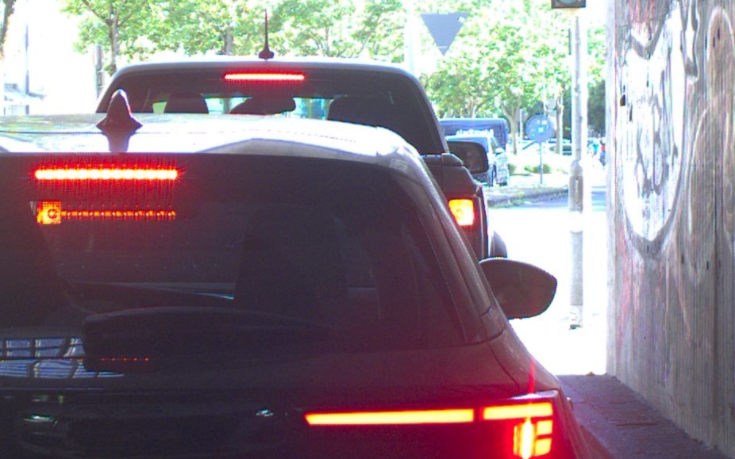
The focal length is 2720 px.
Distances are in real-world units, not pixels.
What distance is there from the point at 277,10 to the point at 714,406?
66784mm

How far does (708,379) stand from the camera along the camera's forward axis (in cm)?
1275

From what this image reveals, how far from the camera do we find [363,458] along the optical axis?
4422 millimetres

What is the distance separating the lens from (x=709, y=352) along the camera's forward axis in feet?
41.7

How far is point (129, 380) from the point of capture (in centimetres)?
435

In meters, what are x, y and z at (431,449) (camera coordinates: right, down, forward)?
(0.10, 0.36, 4.43)

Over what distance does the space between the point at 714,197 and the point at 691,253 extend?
85 cm

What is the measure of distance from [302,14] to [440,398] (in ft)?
245

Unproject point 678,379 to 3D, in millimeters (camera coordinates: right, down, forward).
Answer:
(1572, 755, 13791)

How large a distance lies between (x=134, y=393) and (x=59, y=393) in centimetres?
18

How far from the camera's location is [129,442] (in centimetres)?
426

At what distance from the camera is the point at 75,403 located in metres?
4.40

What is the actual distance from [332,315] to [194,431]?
0.39 m

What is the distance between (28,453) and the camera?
4.40m

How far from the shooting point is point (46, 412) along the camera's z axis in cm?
431

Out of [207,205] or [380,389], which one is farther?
[207,205]

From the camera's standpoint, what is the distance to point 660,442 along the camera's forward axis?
12.6 m

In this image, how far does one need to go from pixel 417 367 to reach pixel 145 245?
23.5 inches

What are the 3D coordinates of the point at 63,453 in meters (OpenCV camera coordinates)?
(-0.48, 0.35, 4.30)
